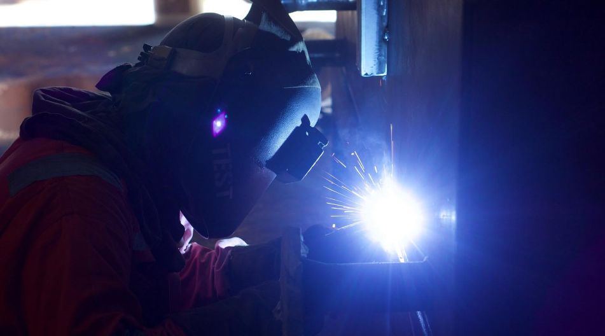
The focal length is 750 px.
Prompt: Depth estimate for the metal workpiece at (367, 287), please. [cm]
Response: 114.6 cm

